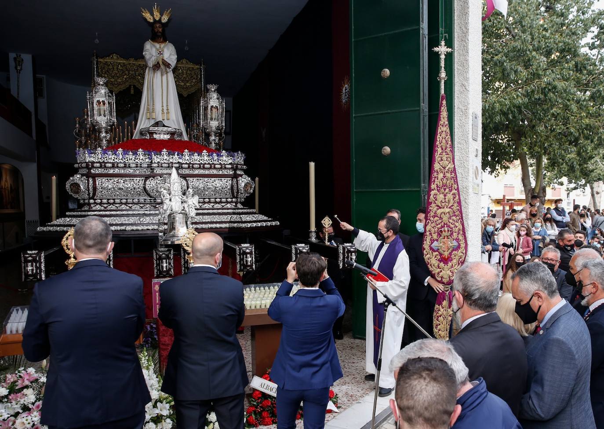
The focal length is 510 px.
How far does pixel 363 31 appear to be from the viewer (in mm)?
6047

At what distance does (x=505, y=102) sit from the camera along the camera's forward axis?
11.9 metres

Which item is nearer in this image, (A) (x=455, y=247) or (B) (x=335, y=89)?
(A) (x=455, y=247)

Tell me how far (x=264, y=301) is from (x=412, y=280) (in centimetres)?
172

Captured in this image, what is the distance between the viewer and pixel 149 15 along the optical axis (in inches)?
289

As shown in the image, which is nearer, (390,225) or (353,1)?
(390,225)

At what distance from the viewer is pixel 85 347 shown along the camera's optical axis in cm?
230

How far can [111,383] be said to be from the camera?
92.4 inches

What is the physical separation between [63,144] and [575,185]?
20729mm

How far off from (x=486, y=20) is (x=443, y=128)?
945cm

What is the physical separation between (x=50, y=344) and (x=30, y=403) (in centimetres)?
123

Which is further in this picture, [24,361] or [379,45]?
[379,45]

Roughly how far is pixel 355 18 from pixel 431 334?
376 centimetres

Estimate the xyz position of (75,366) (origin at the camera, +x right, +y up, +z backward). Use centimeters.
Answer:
(-103, -69, -230)

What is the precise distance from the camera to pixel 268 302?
420 centimetres

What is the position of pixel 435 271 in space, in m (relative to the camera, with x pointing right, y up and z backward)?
(1.30, -0.55, -4.96)

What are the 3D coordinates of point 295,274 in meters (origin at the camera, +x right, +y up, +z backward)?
(-0.04, -0.35, -2.95)

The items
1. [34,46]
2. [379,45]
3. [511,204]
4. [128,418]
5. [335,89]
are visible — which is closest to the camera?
[128,418]

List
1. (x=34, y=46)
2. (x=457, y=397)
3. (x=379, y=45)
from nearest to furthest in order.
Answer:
(x=457, y=397) → (x=379, y=45) → (x=34, y=46)

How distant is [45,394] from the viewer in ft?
7.56

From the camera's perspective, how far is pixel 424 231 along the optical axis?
504 centimetres

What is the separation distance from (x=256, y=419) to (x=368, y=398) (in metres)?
1.00

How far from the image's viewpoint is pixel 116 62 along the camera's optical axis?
8.98 meters
